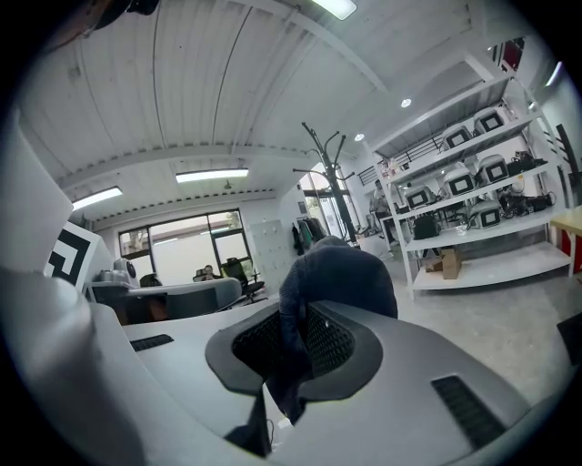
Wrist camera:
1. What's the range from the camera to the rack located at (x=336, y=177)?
0.72 m
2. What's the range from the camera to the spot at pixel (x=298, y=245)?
4.27 m
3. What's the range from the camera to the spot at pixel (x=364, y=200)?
6.43 m
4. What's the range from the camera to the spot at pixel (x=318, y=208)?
5.48 m
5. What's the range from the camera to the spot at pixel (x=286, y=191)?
3.97 m
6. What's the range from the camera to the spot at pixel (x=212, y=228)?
3.43 m
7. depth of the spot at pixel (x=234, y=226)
3.75 m
